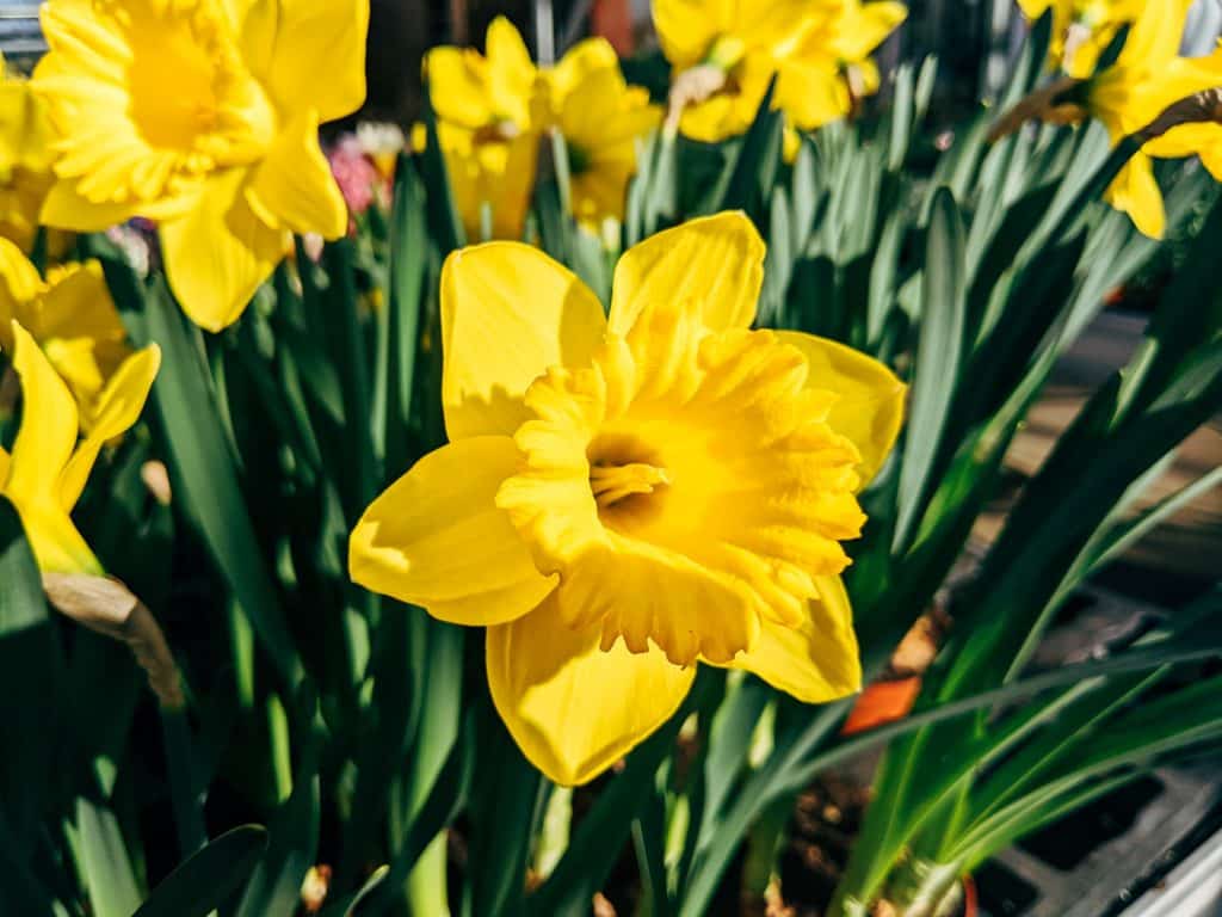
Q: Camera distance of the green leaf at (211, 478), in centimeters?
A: 23.7 centimeters
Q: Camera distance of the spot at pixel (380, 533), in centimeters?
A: 19.3 centimeters
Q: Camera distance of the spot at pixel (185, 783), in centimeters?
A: 23.5 centimeters
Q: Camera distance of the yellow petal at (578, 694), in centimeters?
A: 20.4 centimeters
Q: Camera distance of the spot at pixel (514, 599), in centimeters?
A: 20.0 centimeters
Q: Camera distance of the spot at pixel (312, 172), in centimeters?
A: 24.4 centimeters
